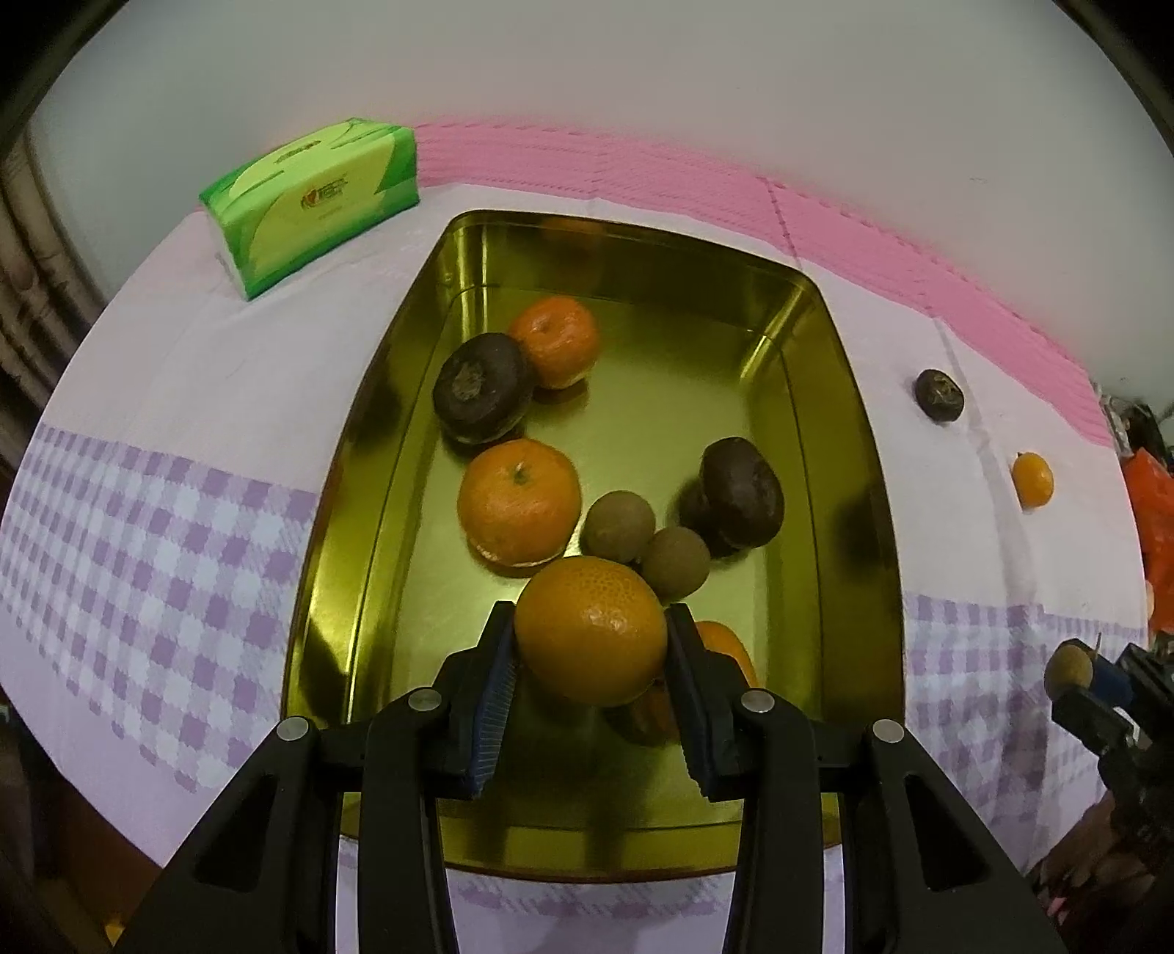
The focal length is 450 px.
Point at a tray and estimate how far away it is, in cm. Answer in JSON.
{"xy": [719, 343], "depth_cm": 21.5}
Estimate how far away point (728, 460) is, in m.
0.150
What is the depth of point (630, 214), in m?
0.263
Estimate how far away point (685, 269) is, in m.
0.193
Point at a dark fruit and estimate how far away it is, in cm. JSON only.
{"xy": [483, 392], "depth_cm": 15.3}
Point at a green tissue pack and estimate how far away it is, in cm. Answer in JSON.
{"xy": [307, 197], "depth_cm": 17.6}
